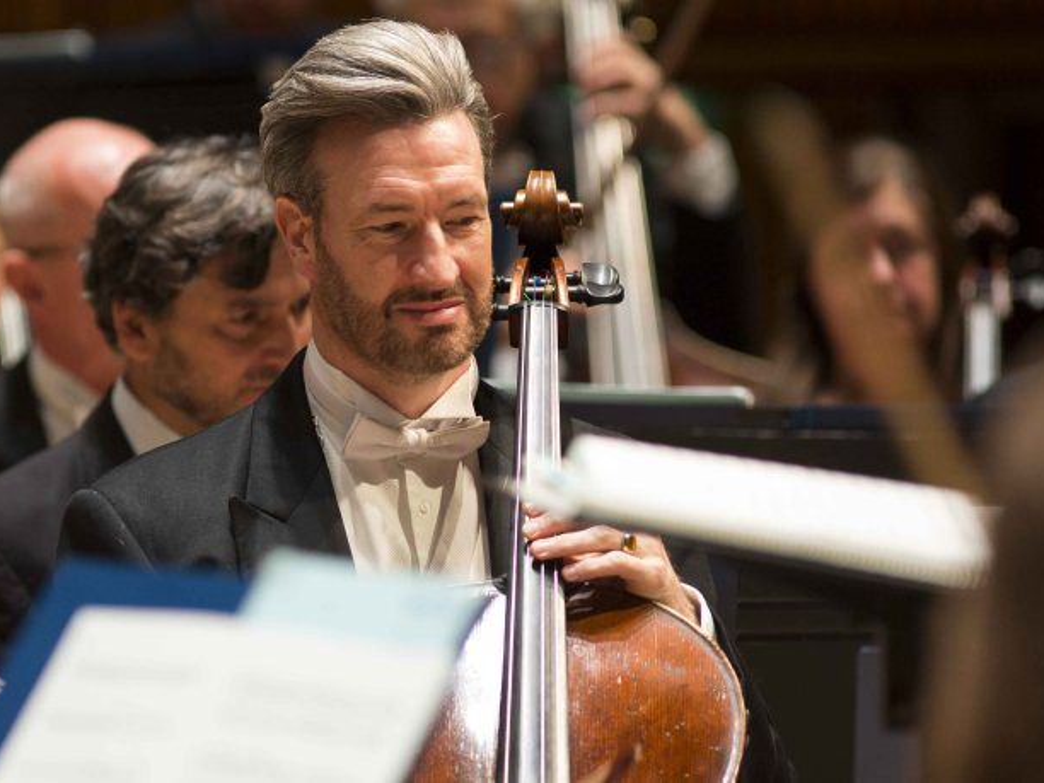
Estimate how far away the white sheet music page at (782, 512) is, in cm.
502.9
